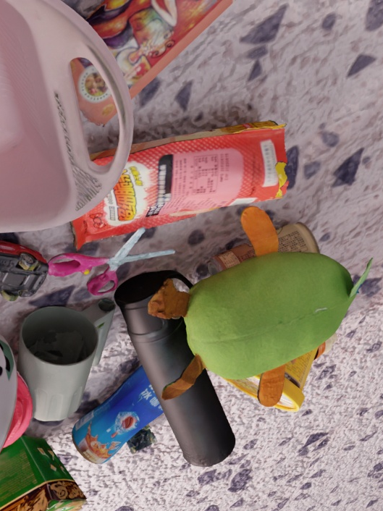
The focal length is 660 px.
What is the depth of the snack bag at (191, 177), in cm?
62.8
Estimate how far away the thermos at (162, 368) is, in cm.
76.3
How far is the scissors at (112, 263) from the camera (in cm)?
68.1
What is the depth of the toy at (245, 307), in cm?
69.2
